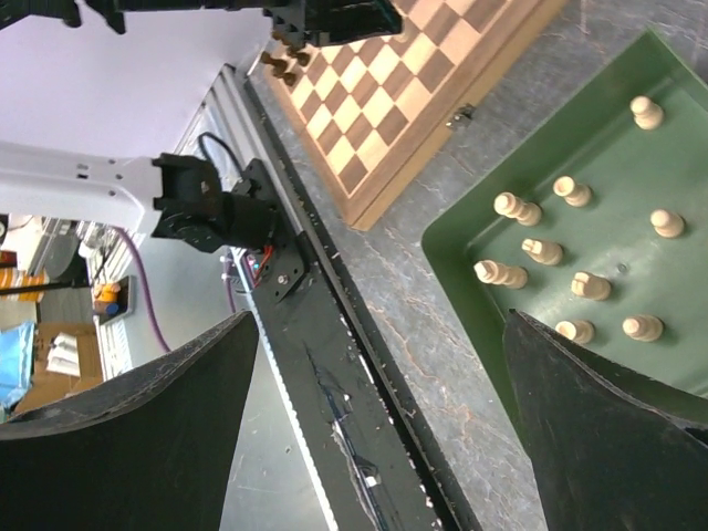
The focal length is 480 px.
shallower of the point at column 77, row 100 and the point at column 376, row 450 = point at column 376, row 450
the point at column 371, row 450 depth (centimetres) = 44.1
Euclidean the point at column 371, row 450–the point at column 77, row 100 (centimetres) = 64.3
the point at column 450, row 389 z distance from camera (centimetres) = 39.1
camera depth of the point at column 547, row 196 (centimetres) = 35.0
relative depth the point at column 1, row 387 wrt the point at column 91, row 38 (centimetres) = 162.1
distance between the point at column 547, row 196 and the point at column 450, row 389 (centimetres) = 17.3
